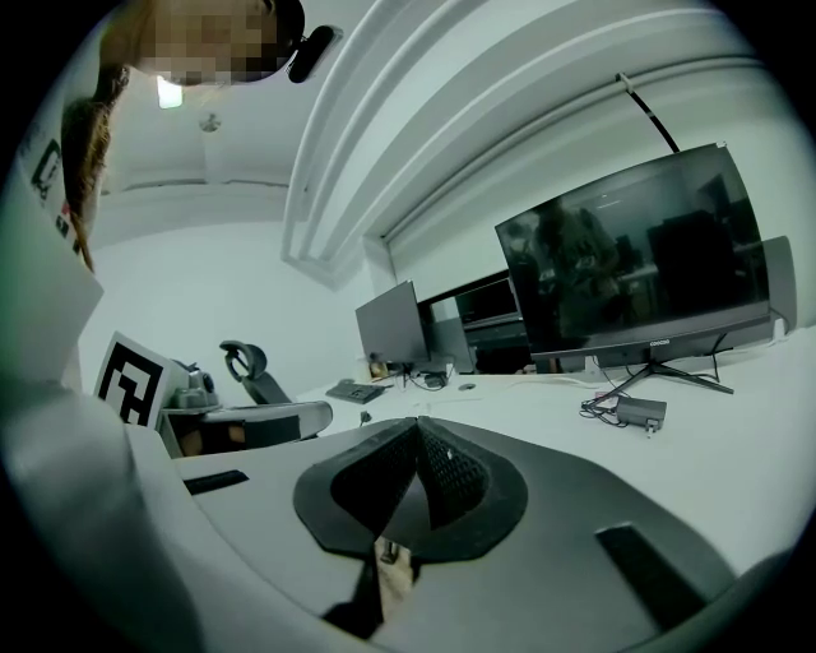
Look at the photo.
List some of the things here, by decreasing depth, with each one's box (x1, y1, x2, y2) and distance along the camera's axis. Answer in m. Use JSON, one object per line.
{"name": "black computer monitor", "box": [356, 282, 430, 363], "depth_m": 0.950}
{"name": "black keyboard", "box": [326, 383, 386, 404], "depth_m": 0.878}
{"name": "black power adapter", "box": [425, 372, 448, 389], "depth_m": 0.741}
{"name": "black office chair", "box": [219, 341, 292, 406], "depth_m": 0.551}

